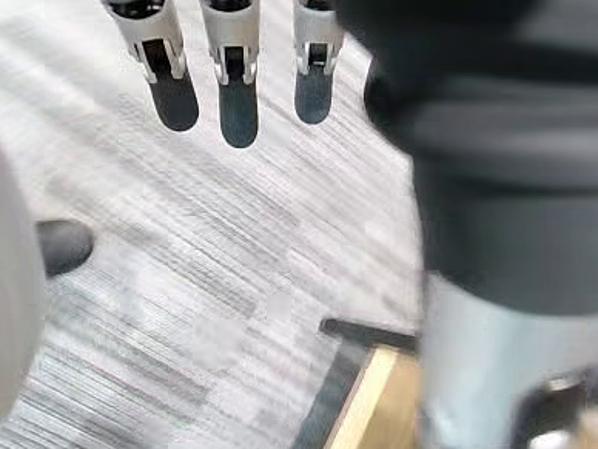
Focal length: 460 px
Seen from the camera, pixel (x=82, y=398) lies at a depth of 51 centimeters.
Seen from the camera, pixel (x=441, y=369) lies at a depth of 8 centimeters.
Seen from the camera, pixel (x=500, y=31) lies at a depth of 5 centimeters.
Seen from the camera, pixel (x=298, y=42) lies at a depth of 14 centimeters.
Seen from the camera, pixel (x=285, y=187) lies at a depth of 67 centimeters.
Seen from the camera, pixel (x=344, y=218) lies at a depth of 71 centimeters.
